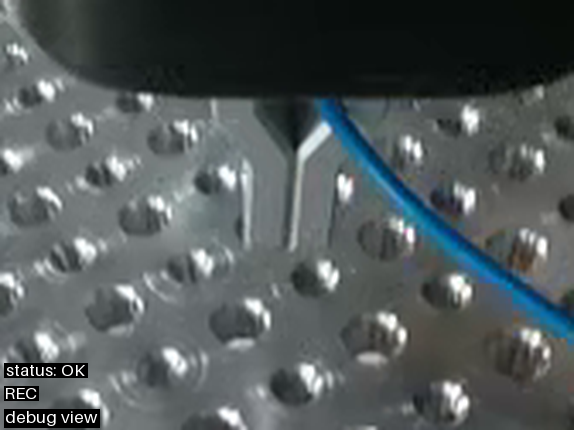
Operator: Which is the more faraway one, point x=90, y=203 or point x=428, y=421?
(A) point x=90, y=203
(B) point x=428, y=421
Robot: (A)
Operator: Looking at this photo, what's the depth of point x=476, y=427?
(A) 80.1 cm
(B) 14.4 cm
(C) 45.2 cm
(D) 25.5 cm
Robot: (B)
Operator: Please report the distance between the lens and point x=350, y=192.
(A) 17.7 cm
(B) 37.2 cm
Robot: (A)
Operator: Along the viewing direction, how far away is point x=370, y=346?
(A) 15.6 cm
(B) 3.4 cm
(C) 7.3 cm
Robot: (A)
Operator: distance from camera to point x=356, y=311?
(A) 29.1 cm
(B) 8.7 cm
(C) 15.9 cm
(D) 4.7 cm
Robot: (C)
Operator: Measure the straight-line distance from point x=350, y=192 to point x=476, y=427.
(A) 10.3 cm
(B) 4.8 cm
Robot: (B)
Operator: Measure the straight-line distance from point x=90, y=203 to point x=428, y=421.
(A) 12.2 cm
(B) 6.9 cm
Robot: (B)
